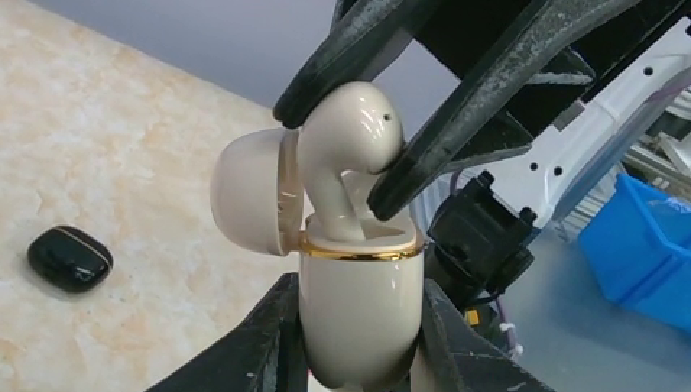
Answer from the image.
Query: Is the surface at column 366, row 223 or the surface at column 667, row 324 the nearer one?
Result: The surface at column 366, row 223 is closer.
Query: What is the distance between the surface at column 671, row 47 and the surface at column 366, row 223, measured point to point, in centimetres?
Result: That's roughly 46.2 cm.
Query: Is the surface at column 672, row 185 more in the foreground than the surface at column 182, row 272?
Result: No.
